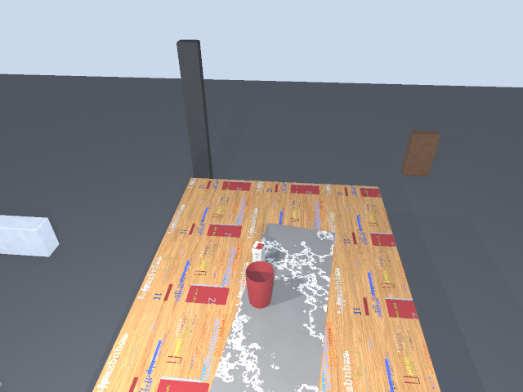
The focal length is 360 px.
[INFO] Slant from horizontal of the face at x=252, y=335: 0 degrees
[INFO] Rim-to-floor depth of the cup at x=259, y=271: 0.111 m
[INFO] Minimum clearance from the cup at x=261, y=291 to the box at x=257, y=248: 0.070 m
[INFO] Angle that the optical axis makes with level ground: 35 degrees
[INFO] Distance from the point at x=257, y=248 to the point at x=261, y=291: 0.151 m
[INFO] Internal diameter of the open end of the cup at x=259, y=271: 0.075 m
